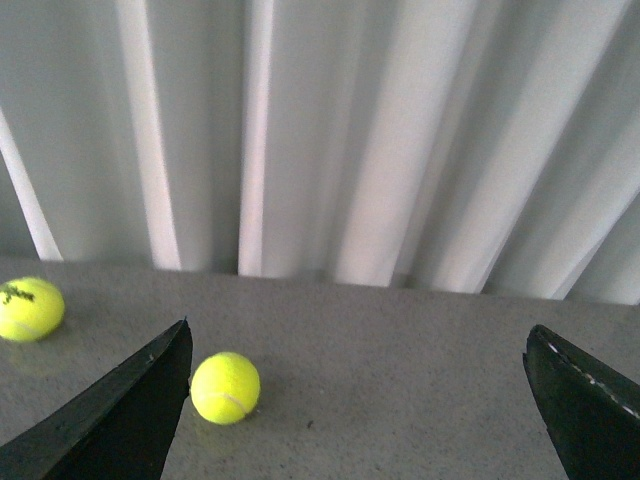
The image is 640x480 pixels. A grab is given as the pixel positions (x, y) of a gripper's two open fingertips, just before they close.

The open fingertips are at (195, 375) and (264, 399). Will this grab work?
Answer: Yes

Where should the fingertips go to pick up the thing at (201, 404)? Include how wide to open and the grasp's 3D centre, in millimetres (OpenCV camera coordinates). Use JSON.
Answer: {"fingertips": [[182, 393], [270, 389]], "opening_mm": 86, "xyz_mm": [-93, 146, 396]}

